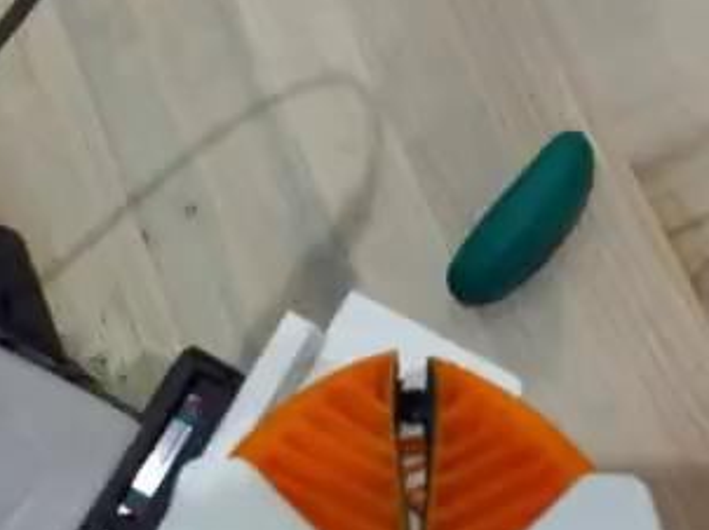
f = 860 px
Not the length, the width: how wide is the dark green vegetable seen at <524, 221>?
3.4 cm
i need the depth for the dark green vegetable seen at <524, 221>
36.7 cm
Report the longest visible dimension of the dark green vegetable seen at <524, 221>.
9.1 cm
